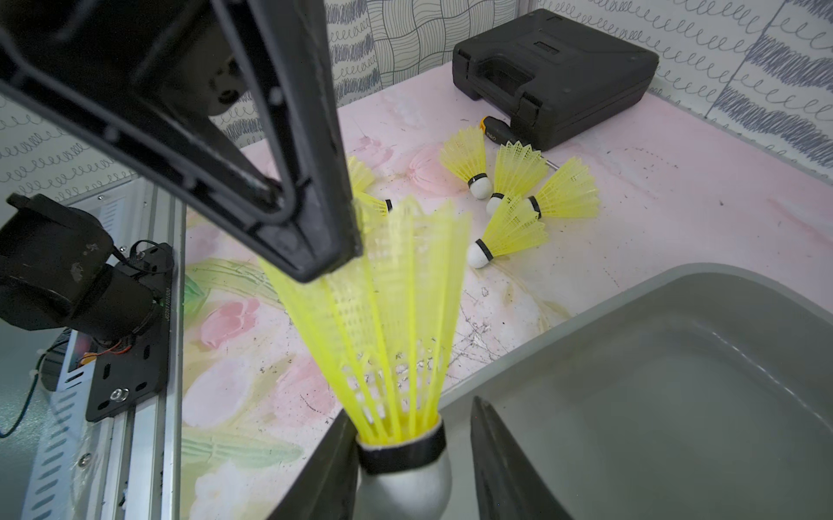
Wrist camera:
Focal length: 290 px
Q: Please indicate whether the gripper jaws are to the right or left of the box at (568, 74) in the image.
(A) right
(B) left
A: B
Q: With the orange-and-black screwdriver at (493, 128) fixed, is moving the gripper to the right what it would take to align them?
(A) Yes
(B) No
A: A
